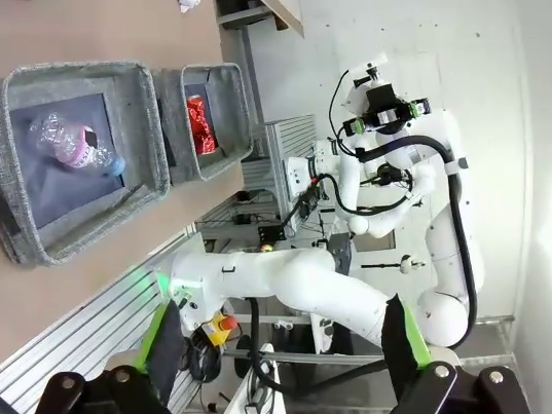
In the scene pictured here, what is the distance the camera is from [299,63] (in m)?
3.416

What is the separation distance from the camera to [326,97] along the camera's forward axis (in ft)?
11.299

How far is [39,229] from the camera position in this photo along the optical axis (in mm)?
411

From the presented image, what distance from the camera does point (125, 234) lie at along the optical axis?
1.911ft

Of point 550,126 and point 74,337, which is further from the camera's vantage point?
point 550,126

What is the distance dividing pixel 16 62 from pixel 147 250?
0.387 m

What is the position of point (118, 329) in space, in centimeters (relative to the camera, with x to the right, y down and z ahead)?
(-34.0, 26.5, 73.0)

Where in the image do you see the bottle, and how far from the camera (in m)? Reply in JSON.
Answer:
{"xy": [78, 146], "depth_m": 0.428}

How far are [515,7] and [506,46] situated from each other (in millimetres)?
414

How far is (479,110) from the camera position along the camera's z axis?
9.976 feet

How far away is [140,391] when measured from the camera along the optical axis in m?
0.089

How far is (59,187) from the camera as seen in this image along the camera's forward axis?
446 millimetres

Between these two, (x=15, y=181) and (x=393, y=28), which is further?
(x=393, y=28)

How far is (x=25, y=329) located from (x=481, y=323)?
4.128 meters

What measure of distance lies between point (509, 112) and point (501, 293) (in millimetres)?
1847

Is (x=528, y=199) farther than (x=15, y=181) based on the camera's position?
Yes

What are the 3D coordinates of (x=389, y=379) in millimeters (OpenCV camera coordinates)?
(1055, 1583, 3082)

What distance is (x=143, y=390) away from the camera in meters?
0.089
